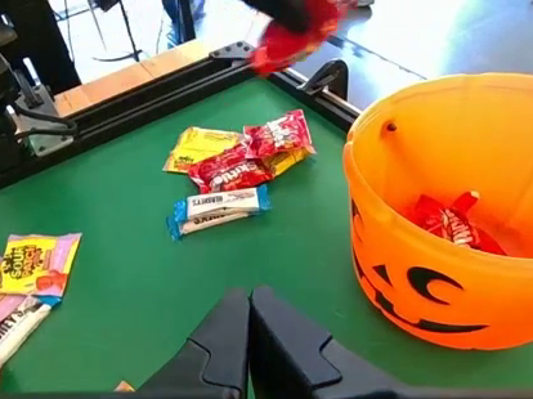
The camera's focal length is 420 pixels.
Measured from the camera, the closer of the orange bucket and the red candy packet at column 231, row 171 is the orange bucket.
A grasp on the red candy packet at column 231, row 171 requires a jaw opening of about 7.2 cm.
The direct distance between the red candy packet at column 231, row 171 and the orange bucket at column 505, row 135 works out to 24.6 cm.
